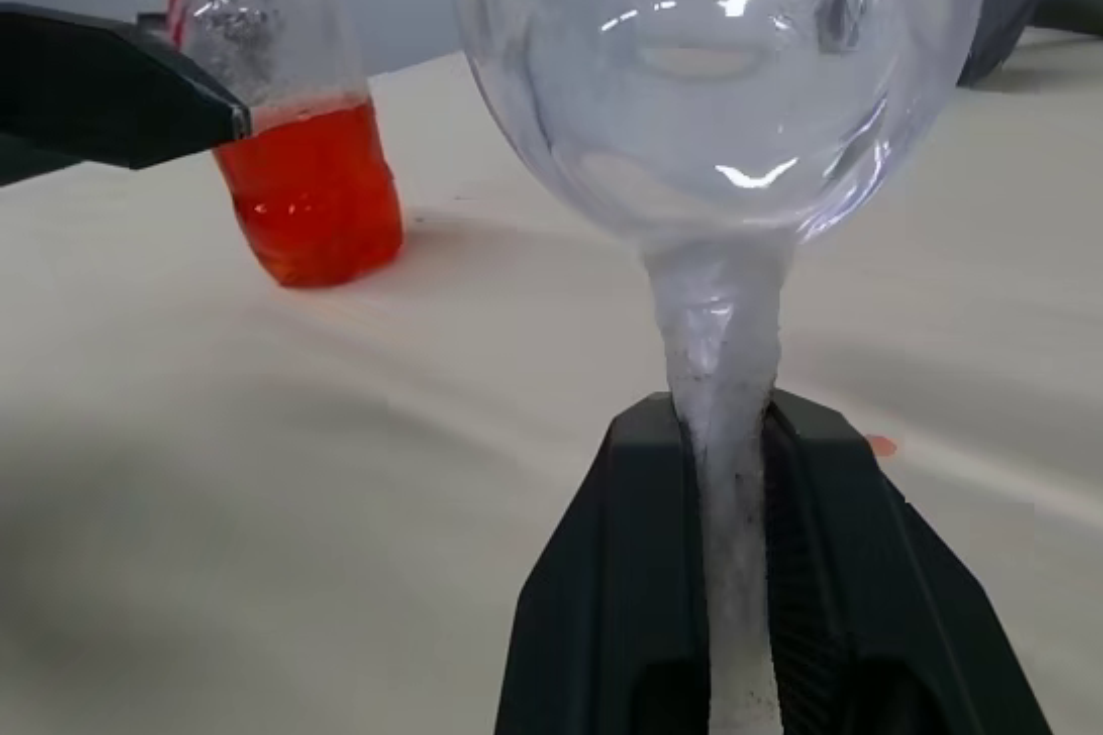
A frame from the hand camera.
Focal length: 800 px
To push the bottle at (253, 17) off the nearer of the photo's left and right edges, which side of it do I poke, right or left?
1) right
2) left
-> 1) right
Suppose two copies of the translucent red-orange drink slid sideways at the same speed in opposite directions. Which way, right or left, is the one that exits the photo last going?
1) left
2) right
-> 2) right
